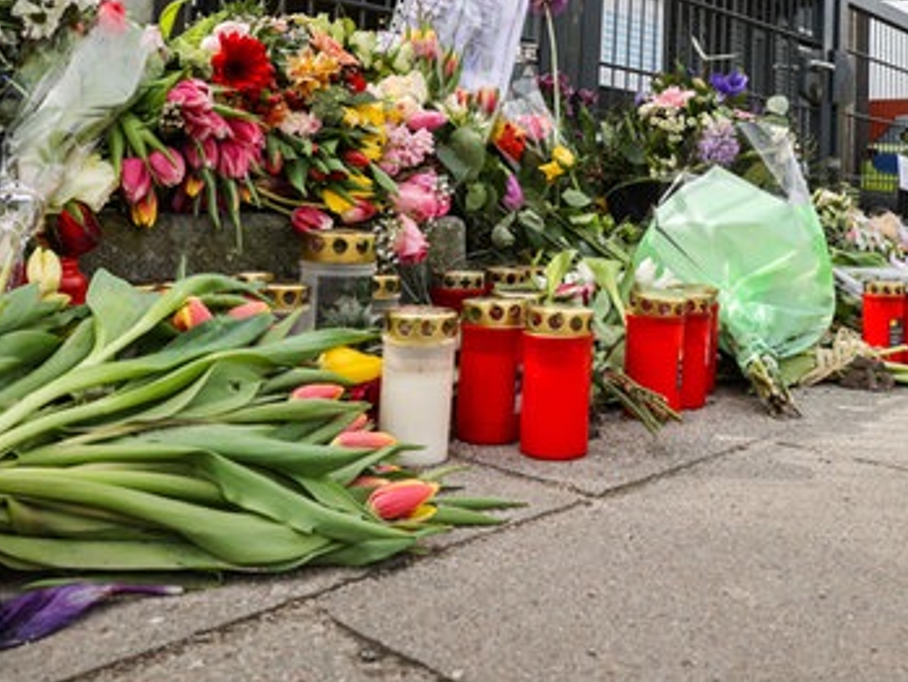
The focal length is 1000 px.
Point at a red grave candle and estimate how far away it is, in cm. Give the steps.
Location: (555, 381)
Edge pixels: (552, 459), (560, 305)
Apparent size = √((560 − 552)² + (459 − 305)²) = 154 px
Real size ≈ 13.3 cm
Distance = focal length × real size ÷ apparent size = 1000 × 13.3 ÷ 154 = 86.4 cm
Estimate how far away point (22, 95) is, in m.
0.92
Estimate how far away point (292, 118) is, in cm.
111.5
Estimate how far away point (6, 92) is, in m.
0.93
